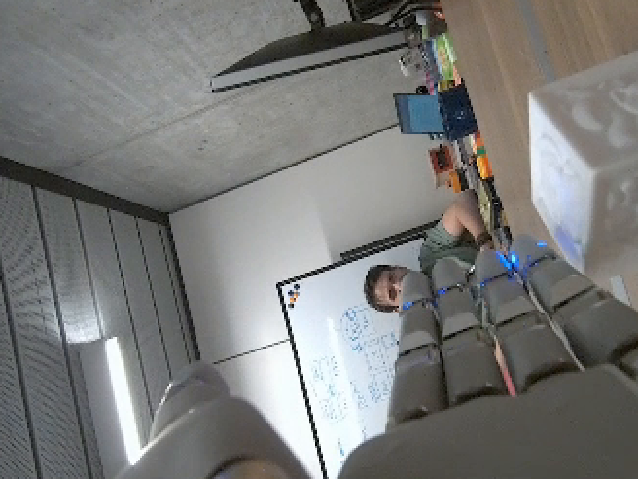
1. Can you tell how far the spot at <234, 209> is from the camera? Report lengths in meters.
2.650 m
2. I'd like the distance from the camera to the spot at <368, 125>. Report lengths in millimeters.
2394 mm
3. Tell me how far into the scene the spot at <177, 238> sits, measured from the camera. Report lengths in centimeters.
271.5 cm
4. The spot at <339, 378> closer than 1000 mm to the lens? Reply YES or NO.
NO
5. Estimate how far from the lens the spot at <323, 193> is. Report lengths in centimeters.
252.2 cm
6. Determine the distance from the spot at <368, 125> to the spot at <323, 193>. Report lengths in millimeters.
425 mm
